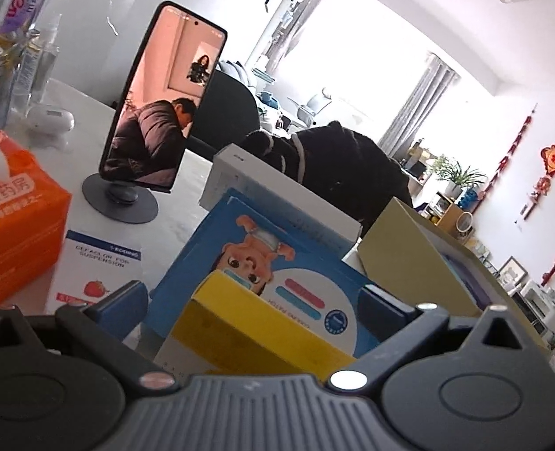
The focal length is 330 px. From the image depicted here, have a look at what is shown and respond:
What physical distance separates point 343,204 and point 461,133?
3888mm

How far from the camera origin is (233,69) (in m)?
2.189

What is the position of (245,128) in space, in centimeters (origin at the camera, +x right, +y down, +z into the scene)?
(-11.0, -34.3, 111.9)

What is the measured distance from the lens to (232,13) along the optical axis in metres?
1.626

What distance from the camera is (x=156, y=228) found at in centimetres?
31.5

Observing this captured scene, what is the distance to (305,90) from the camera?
4508 mm

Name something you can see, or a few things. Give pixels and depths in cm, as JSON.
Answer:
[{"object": "stand", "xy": [120, 202], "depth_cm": 30.6}]

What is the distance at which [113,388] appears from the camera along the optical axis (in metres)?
0.054

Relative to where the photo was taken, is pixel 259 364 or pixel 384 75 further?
pixel 384 75

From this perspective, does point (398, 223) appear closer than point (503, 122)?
Yes

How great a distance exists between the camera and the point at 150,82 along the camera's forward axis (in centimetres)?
24.0

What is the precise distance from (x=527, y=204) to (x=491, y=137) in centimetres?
118.8

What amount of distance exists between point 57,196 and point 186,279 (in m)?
0.097

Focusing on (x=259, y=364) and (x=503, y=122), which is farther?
(x=503, y=122)

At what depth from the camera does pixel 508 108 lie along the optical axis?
10.250 feet

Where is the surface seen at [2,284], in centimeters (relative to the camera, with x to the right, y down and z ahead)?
(-15.7, 3.7, 13.7)

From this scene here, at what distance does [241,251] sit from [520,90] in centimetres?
441.5

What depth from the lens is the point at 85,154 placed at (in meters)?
0.340
